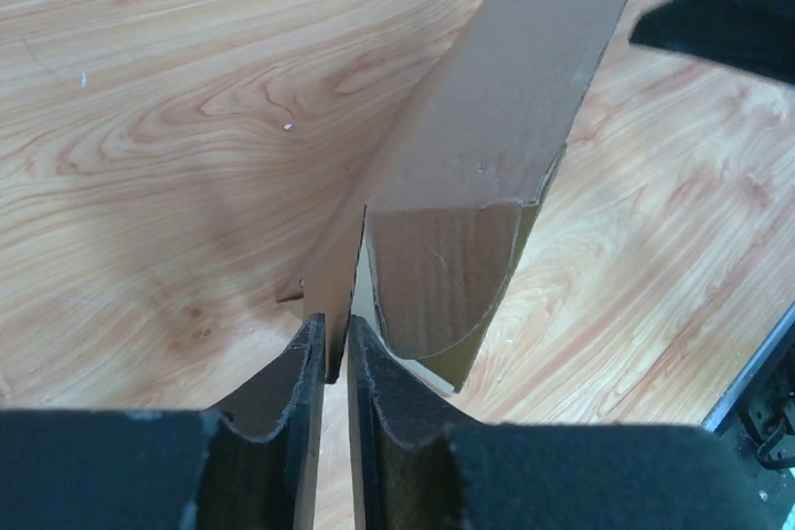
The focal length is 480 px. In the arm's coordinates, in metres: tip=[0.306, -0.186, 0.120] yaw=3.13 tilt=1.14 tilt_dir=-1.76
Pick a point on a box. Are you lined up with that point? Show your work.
Box: at (436, 212)
Going straight down, the gripper lands at: (258, 343)
Gap right in the picture ~ 0.019 m
Gap up in the picture ~ 0.029 m
Picture right, in the arm's axes = (cos(yaw), sin(yaw)) = (cos(3.13), sin(3.13)) = (-1.000, 0.012)
Picture up, in the arm's axes = (-sin(yaw), cos(yaw)) = (-0.012, -1.000)
Move = gap right * picture right + gap up * picture up = 0.019 * (-1.000, 0.012) + 0.029 * (-0.012, -1.000) = (-0.019, -0.029) m
Goal = tip + move = (0.306, -0.186) + (-0.019, -0.029) = (0.287, -0.215) m
Length of the move = sqrt((-0.019)**2 + (-0.029)**2) = 0.035 m
Lined up (within 0.02 m)? 0.035 >= 0.02, so no
